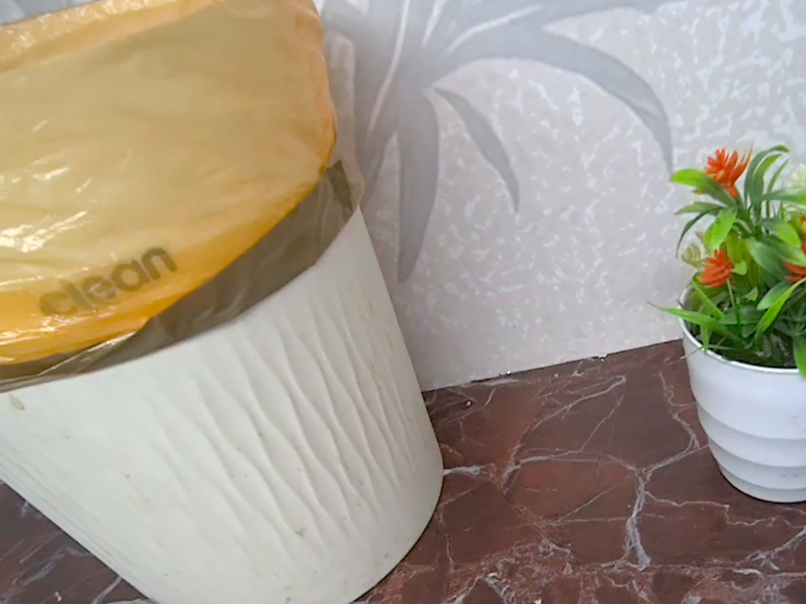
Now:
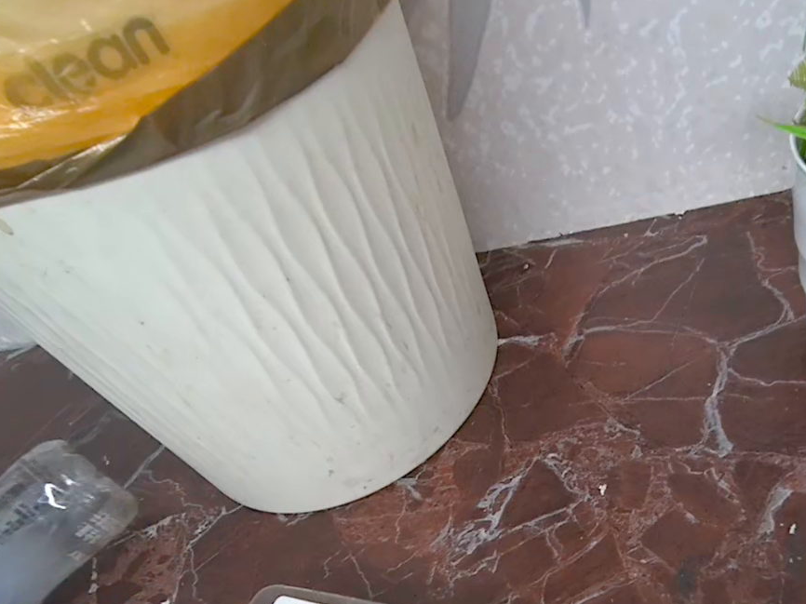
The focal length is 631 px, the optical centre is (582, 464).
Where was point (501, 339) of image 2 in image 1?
[446, 469]
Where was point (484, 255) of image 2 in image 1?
[430, 394]
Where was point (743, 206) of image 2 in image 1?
[655, 349]
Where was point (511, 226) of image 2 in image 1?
[455, 368]
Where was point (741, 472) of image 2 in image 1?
[658, 583]
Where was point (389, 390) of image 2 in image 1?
[344, 522]
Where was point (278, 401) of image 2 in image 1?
[243, 537]
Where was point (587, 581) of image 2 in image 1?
out of view
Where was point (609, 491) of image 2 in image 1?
out of view
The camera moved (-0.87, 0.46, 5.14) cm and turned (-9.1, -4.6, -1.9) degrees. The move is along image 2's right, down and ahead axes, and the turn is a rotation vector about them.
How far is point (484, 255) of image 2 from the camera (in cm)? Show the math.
In image 1: (430, 394)
Lens distortion: small, but non-square pixels can throw off triangulation
Estimated depth ≈ 50.8 cm
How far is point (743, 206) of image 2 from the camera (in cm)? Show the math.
In image 1: (655, 349)
Lens distortion: small, but non-square pixels can throw off triangulation
Estimated depth ≈ 47.4 cm
